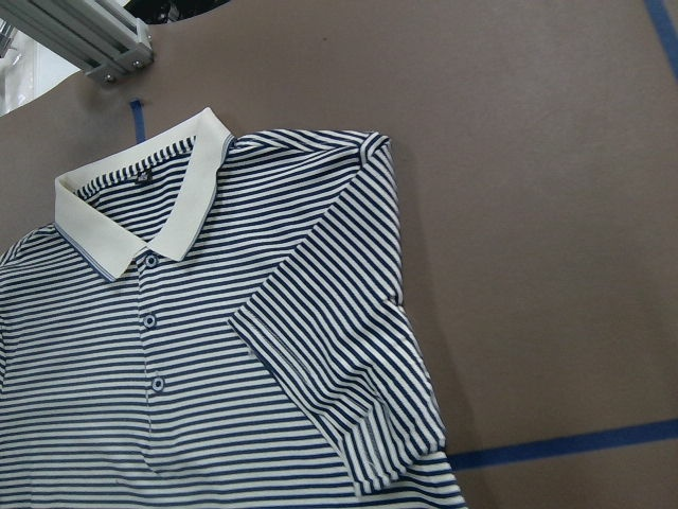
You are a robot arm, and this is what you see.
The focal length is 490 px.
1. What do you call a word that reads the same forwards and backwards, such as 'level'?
A word that reads the same in both directions is called a palindrome.
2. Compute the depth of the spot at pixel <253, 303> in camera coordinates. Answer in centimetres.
35.9 cm.
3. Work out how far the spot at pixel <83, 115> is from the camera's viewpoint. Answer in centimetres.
47.1 cm.
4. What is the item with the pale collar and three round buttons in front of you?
A polo shirt
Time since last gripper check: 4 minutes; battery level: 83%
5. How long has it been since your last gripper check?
It has been 4 minutes since my last gripper check.
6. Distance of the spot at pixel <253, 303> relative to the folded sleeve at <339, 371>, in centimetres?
8.4 cm.
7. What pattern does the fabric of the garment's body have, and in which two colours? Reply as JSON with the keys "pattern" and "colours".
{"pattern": "stripes", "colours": ["navy blue", "white"]}
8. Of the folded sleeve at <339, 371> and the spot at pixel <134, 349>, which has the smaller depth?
The folded sleeve at <339, 371>.
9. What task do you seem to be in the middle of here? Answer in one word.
Folding
